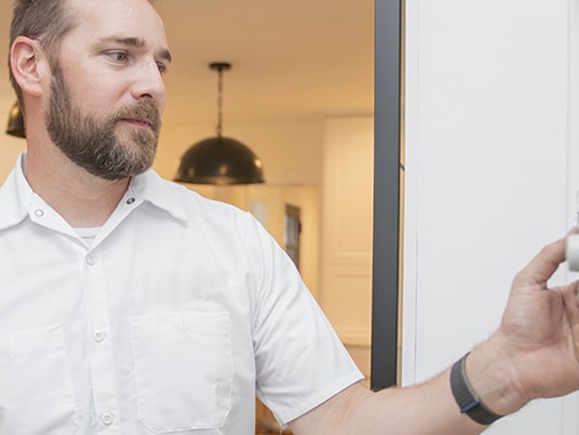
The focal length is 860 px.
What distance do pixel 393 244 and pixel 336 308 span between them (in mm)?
4788

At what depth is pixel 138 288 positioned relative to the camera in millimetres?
1295

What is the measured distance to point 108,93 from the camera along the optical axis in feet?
4.20

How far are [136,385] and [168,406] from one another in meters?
0.06

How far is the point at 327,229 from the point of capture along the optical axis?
6.05m

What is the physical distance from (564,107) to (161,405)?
0.72 m

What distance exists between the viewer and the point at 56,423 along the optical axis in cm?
120

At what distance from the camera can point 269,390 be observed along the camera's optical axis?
1314mm

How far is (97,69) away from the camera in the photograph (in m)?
1.29

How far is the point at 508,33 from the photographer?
126cm

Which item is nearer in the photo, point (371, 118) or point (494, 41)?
point (494, 41)

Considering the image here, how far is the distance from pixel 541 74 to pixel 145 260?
2.12 feet

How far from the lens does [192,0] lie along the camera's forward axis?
11.7 ft

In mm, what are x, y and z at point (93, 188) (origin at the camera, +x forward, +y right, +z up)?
(1326, -303, 45)

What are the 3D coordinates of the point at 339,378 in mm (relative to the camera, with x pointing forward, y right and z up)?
(1249, 73, -235)

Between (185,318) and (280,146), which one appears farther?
(280,146)

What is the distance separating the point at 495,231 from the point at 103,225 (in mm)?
595

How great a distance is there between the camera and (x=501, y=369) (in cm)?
83

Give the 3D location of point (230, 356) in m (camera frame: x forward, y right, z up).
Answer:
(1.29, -0.09, -0.21)

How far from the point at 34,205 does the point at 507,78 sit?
28.8 inches
